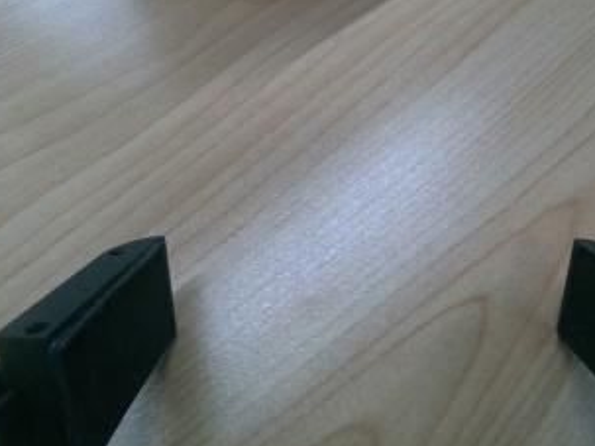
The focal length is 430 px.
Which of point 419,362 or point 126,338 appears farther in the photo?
point 419,362

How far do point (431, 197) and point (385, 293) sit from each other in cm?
3.0

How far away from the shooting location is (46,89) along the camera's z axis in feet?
0.461

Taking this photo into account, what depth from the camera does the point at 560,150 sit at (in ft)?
0.386

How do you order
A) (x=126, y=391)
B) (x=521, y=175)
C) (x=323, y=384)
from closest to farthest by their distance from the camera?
1. (x=126, y=391)
2. (x=323, y=384)
3. (x=521, y=175)

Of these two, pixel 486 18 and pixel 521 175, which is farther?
pixel 486 18

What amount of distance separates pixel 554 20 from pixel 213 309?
14.8 cm

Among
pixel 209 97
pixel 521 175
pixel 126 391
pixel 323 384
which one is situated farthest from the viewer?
pixel 209 97

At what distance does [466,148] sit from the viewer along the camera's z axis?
0.120m

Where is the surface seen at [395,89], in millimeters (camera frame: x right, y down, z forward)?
(31, -42, 132)

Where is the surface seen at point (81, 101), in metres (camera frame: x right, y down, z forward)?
(-0.066, -0.038, 0.137)

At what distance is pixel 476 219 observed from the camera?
11.0 cm

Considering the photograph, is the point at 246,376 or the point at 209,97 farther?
the point at 209,97

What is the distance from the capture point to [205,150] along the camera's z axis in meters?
0.126

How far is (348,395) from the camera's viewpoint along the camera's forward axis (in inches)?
3.67

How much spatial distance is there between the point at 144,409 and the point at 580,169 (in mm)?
128

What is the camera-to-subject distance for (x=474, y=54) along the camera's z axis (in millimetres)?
137

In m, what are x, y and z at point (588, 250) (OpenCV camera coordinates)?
(0.054, 0.005, 0.075)

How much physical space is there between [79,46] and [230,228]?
0.089 metres

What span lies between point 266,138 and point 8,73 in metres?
0.089

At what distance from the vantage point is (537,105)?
0.412 ft

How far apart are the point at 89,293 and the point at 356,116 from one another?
8.9 cm

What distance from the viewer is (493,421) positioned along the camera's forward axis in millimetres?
88
